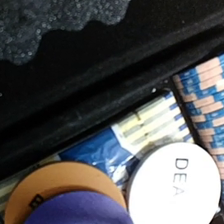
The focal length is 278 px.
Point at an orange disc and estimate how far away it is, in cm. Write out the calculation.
Pixel: (55, 188)
Endpoints: (5, 206), (110, 179)
Apparent size = √((110 - 5)² + (206 - 179)²) = 108 px
Actual size ≈ 4.2 cm
Distance from the camera = focal length · actual size / apparent size = 278 · 4.2 / 108 = 10.8 cm
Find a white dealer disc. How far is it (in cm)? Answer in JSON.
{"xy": [174, 193], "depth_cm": 11.1}
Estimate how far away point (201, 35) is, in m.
0.107
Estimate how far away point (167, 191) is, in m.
0.111
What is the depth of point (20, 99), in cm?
8.8
